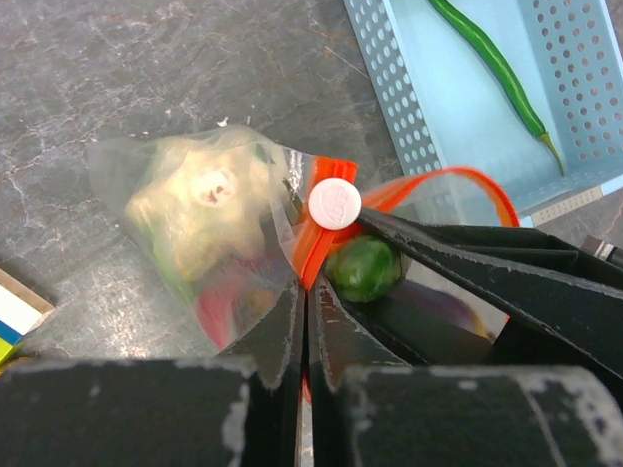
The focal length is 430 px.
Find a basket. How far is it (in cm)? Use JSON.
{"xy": [455, 126], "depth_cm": 43.3}
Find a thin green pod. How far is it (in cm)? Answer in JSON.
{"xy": [458, 21], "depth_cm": 42.3}
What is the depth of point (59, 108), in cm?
34.5
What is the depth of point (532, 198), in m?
0.428
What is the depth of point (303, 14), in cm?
39.8
